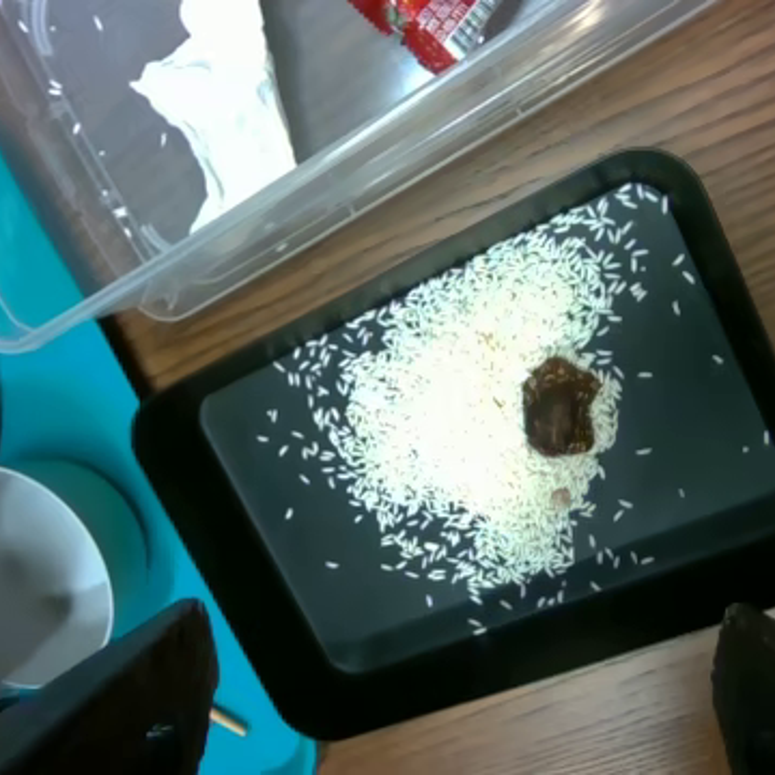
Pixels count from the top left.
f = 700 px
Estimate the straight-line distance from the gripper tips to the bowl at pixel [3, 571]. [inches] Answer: 15.3 in
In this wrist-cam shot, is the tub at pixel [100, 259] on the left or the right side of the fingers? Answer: Left
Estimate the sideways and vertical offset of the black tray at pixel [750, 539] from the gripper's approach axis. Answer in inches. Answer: 5.1 in to the right, then 4.8 in down
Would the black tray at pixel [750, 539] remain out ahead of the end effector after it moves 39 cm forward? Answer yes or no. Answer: No
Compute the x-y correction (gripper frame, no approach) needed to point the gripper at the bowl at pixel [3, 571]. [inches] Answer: 10.0 in to the left, then 7.2 in down
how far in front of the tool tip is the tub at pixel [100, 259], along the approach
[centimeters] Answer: 26.5 cm
